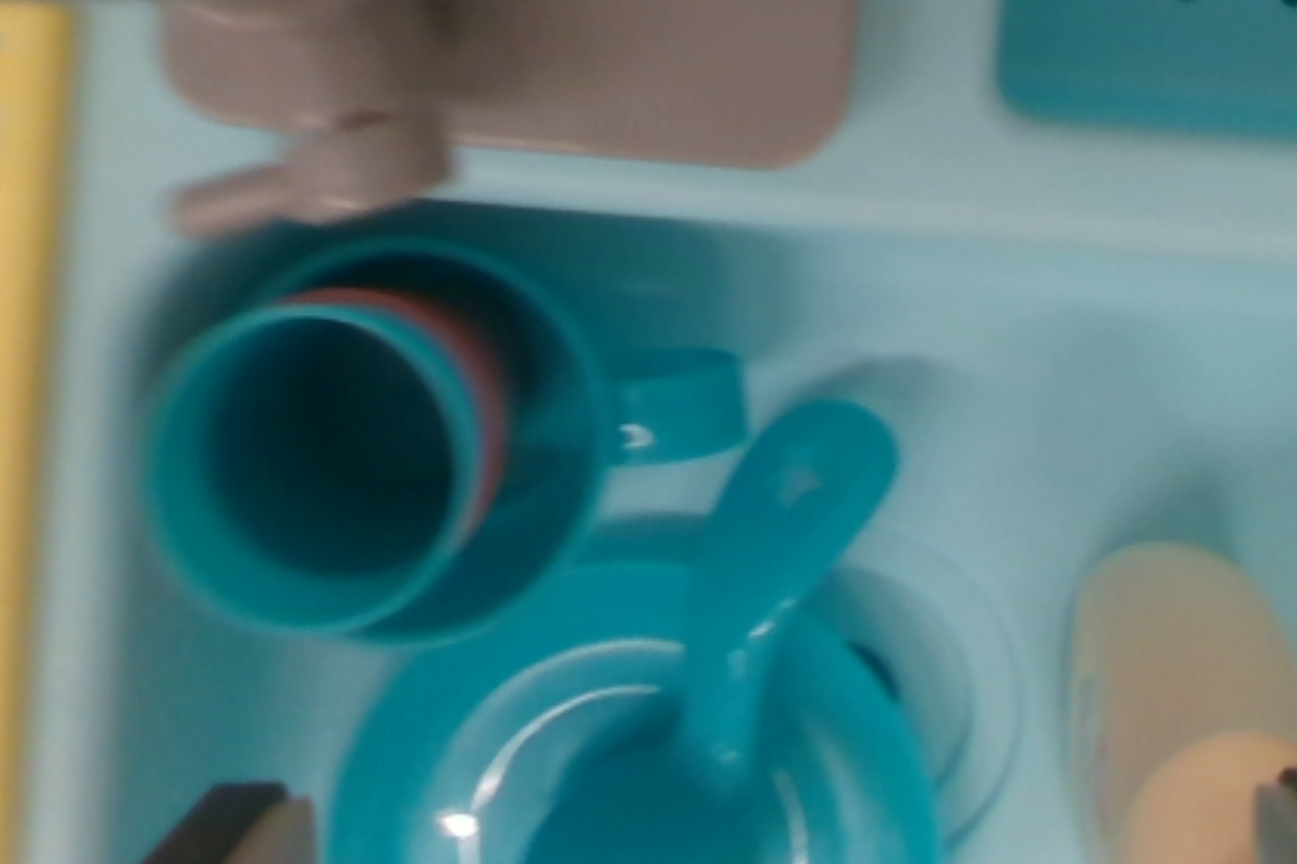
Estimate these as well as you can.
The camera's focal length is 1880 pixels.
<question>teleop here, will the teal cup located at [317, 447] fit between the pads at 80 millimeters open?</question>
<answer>Yes</answer>
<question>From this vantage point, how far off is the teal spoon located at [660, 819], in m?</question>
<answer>About 0.29 meters from the camera.</answer>
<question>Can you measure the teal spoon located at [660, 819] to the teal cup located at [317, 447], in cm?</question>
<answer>My estimate is 8 centimeters.</answer>
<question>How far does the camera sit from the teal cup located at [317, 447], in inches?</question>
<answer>11 inches or so.</answer>
